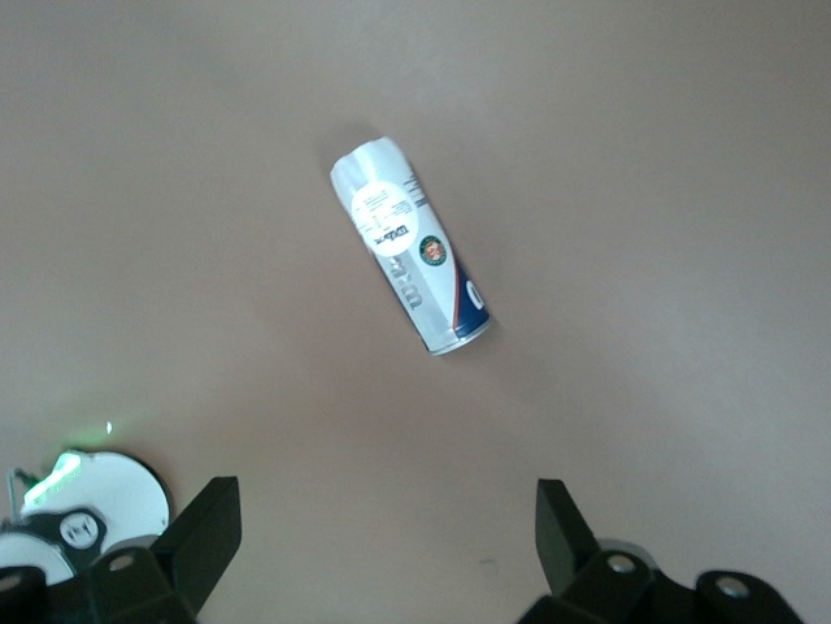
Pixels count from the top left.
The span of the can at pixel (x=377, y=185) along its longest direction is 210 millimetres.
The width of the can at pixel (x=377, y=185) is 71 millimetres.
